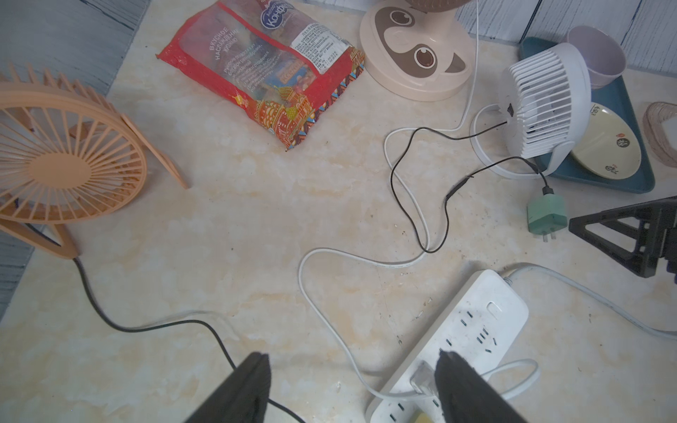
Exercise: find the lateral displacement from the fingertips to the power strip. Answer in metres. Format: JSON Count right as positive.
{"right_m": 0.16}
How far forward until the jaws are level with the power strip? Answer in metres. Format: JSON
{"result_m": 0.14}
